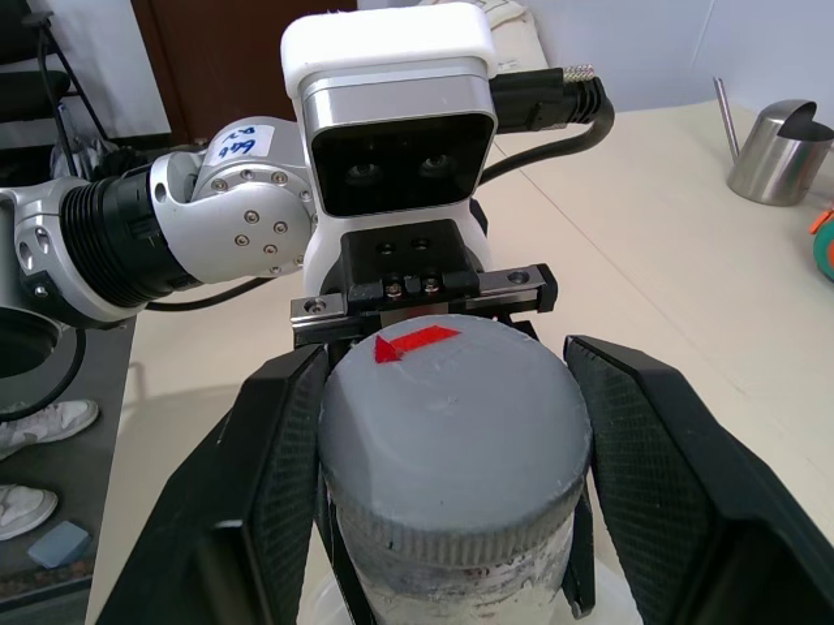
Find the true width of the grey lid at <451, 429>. Measure in cm. Roughly is fine.
=> 5 cm.
